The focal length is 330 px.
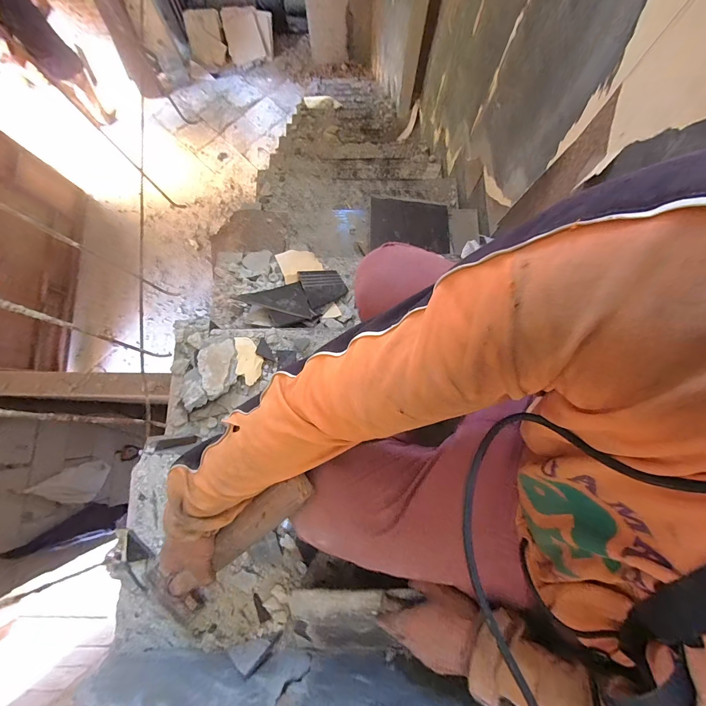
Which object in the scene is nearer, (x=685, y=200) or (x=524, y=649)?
(x=685, y=200)

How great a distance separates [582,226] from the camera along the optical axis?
0.143m

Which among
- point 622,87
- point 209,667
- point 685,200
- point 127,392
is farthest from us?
point 127,392

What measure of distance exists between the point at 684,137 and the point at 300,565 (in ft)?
2.825

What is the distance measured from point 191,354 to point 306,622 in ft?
1.885

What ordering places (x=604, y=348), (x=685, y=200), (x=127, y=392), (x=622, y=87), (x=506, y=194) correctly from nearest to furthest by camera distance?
(x=685, y=200) < (x=604, y=348) < (x=622, y=87) < (x=506, y=194) < (x=127, y=392)

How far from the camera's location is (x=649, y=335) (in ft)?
0.434

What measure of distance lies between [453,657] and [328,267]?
90.2 centimetres

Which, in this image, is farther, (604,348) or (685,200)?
(604,348)

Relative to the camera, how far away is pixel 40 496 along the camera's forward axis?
173.1cm

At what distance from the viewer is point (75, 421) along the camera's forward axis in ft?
6.295

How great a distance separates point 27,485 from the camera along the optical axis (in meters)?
1.671

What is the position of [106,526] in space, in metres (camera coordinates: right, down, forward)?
(-1.515, 1.069, 2.014)

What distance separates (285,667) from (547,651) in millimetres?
357

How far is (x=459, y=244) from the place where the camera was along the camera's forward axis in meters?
1.195

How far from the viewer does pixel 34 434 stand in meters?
1.738

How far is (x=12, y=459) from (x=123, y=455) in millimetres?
610

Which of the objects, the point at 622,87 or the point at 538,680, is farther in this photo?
the point at 622,87

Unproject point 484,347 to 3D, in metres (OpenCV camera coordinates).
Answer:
(0.073, -0.003, 0.181)

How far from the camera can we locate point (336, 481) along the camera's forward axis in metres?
0.353

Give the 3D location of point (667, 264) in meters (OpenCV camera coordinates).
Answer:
(0.121, -0.034, 0.126)

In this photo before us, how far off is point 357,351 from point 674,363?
17.0 centimetres

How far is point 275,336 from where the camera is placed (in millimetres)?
793
